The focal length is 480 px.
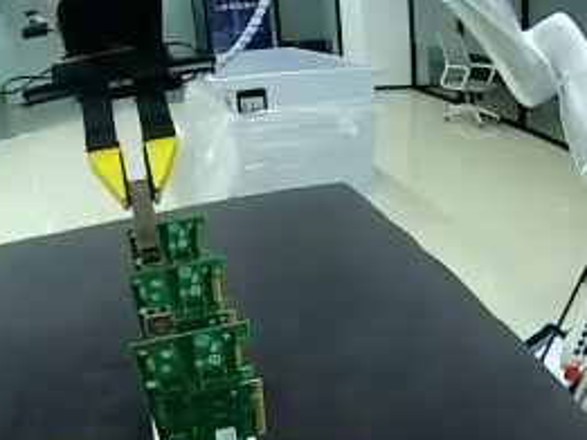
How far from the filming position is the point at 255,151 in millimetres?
2500

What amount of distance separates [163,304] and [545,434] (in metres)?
0.335

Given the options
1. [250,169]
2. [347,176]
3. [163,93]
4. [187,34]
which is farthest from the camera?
[187,34]

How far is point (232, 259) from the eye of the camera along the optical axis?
627 mm

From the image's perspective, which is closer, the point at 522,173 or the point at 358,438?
the point at 358,438

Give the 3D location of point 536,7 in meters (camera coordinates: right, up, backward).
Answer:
(2.420, 2.150, -3.896)

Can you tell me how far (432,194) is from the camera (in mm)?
2899

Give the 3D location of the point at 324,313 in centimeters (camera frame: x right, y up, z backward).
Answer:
(3.5, -10.1, -51.0)

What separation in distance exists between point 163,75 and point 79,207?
2880 millimetres

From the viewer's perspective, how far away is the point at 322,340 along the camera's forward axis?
0.467 metres

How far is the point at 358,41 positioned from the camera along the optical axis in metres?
5.236

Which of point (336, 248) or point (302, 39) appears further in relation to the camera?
point (302, 39)

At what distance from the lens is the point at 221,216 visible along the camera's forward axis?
755 millimetres

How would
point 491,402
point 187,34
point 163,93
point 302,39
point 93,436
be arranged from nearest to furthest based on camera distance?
point 163,93 < point 93,436 < point 491,402 < point 187,34 < point 302,39

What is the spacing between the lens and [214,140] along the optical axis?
8.864 ft

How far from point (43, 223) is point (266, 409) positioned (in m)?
2.767

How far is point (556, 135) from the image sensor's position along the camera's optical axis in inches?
168.54

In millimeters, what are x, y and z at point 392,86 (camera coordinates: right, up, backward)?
(1258, 1693, -5717)

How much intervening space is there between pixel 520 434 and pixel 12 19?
601.4cm

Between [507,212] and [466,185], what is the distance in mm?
451

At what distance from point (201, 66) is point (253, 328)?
27.9 cm

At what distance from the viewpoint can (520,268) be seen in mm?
2085

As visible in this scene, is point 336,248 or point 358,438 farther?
point 336,248
